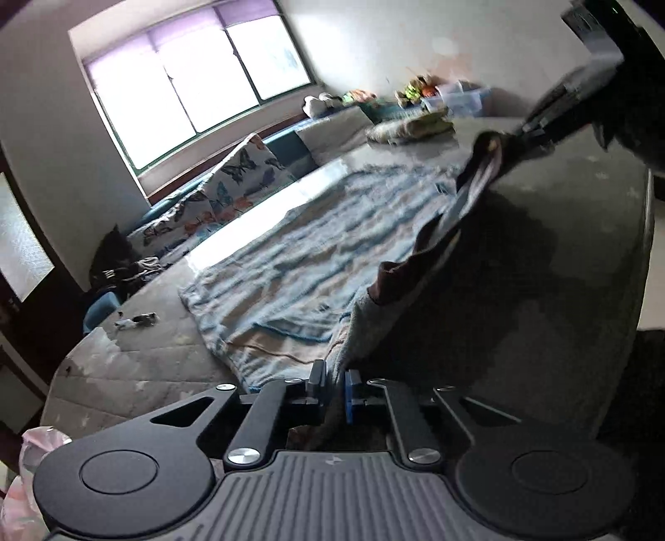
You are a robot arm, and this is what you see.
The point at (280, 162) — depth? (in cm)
205.7 centimetres
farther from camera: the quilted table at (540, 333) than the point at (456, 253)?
no
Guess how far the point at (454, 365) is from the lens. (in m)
0.182 metres
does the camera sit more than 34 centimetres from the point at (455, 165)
yes
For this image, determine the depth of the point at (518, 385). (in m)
0.151 metres
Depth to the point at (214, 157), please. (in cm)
218.1 centimetres
